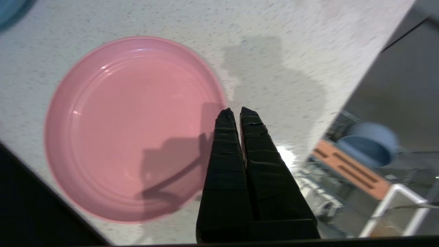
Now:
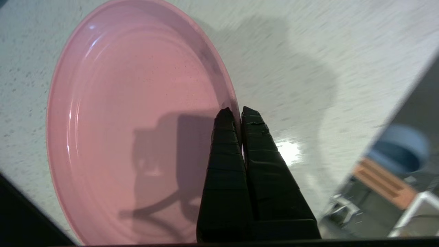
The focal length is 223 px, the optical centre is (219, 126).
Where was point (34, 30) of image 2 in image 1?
[49, 40]
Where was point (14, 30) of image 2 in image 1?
[32, 40]
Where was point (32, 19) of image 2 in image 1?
[48, 31]
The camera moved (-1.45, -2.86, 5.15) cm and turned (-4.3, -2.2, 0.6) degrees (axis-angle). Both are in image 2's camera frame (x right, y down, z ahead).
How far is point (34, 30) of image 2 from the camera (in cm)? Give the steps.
In image 1: (49, 40)
Lens distortion: small
Without the rotation = (49, 40) rotated by (4.3, 2.2, -0.6) degrees = (56, 25)
Disparity in x = 56 − 34 = 22 px
Pixels from centre = 56 − 219 = -163 px
Depth = (focal length × move right − pixels from centre × move ahead) ÷ disparity = (223 × (-1.45) − (-163) × 5.15) ÷ 22 = (-323.35 − (-839.45)) ÷ 22 = 516.1 ÷ 22 = 23.5 cm
